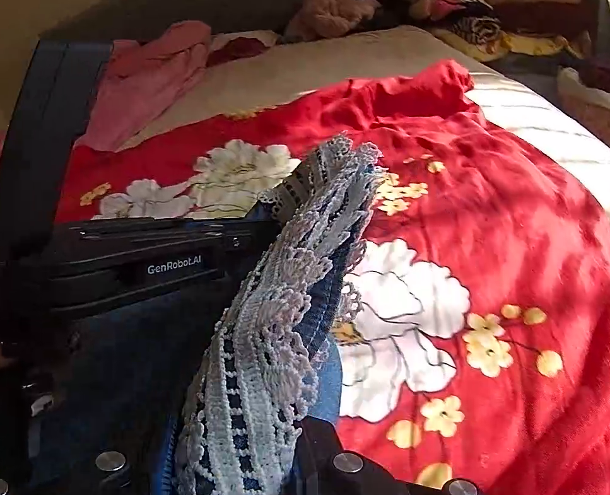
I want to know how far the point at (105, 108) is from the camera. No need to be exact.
860 mm
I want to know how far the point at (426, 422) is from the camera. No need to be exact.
179 mm
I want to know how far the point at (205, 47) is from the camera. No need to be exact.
1594 mm
